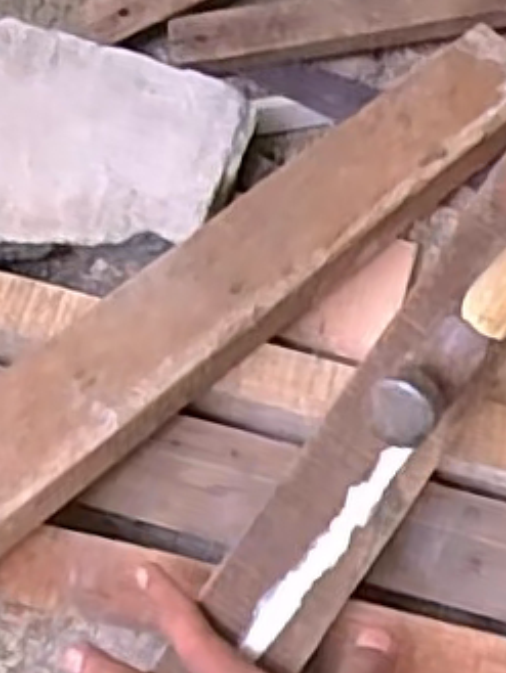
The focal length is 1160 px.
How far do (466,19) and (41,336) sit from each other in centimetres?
32.0

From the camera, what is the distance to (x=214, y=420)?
630mm

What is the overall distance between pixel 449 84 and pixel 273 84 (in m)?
0.114

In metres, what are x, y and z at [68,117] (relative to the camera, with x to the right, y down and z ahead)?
(-0.101, -0.120, 0.626)

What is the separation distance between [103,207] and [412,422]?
226 mm

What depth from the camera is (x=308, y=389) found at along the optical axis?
612 millimetres

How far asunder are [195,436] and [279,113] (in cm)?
21.2

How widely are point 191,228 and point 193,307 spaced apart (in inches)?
2.17

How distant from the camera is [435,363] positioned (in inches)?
19.69

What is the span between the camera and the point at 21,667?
63.7 centimetres

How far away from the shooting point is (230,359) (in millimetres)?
592

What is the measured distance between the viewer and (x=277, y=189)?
617mm

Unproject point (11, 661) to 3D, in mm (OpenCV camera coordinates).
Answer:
(-127, 169, 639)

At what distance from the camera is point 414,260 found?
26.07 inches

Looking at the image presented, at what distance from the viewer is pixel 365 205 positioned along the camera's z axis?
0.615 metres

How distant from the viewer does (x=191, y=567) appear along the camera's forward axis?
58.3cm

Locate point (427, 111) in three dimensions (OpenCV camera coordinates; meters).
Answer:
(0.099, -0.128, 0.647)

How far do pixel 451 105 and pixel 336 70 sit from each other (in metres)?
0.099
